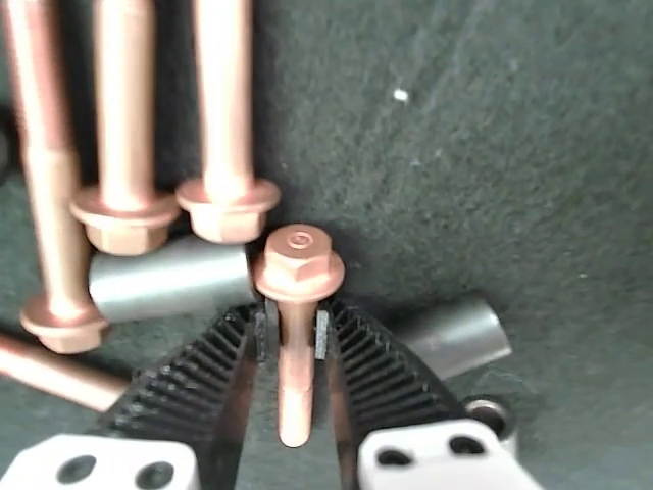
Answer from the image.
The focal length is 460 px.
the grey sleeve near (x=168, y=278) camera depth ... 12.0 cm
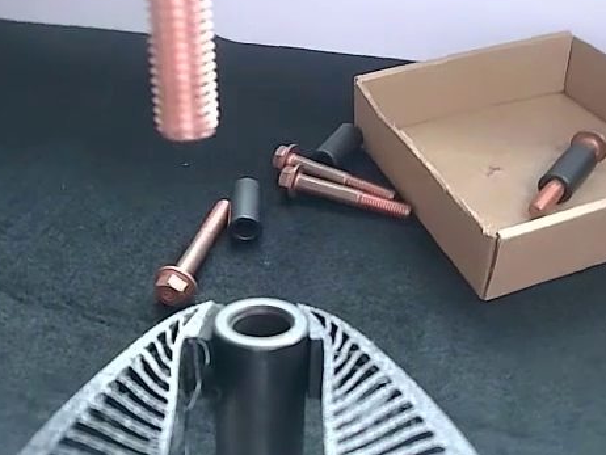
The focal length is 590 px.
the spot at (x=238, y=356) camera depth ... 11.6 cm
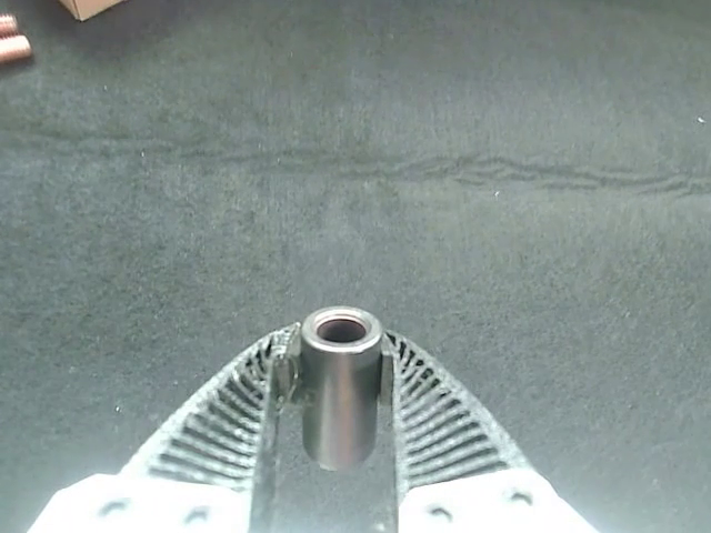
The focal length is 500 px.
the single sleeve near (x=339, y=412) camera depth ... 12.4 cm
